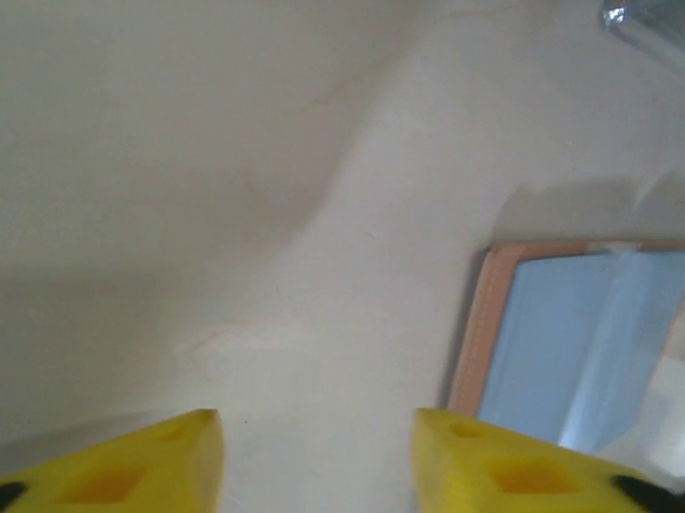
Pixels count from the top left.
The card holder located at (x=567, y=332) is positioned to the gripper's right.
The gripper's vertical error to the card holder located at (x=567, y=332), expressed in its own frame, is 2.5 centimeters down.
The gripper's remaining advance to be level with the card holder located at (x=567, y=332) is 7.2 centimeters.
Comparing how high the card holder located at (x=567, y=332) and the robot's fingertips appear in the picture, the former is higher.
